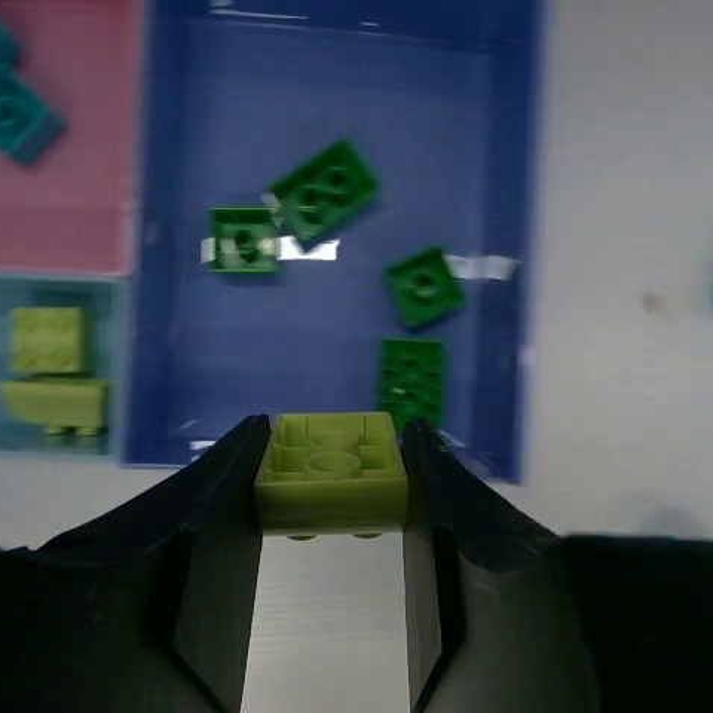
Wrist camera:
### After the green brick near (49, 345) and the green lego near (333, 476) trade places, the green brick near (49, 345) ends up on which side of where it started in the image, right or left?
right

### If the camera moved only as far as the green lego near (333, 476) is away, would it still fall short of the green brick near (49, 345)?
yes

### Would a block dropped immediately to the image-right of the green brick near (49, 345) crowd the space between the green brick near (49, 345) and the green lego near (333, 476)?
yes

